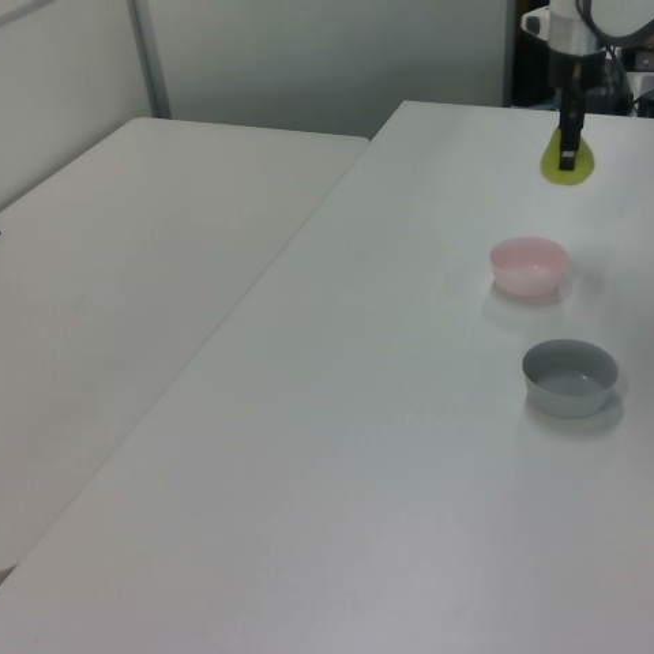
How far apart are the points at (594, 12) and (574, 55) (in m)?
0.151
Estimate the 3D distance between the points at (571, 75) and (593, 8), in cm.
16.8
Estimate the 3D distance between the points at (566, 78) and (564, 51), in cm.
4.1
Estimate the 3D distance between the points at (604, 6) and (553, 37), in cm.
15.8
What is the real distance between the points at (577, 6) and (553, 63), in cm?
9.1
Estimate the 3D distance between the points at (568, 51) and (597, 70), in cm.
5.6
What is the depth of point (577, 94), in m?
1.140
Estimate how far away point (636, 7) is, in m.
0.932
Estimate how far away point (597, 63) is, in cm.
111.8
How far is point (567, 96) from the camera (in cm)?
114.5
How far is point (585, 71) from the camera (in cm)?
111.8
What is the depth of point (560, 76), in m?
1.134
